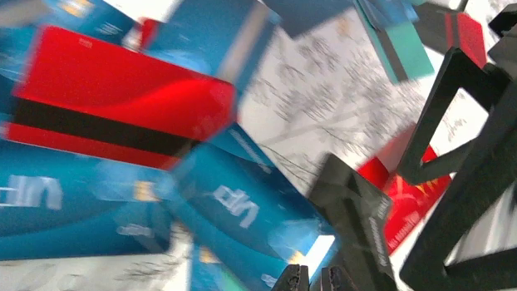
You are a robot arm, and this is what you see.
If someone viewed this photo upside down, would the blue credit card near column 231, row 197 look lower than the blue VIP card near column 216, row 33 to them?
Answer: No
Sweeping your gaze down the frame from its upper edge, which would you notice first, the blue VIP card near column 216, row 33 or the blue credit card near column 231, row 197?
Answer: The blue VIP card
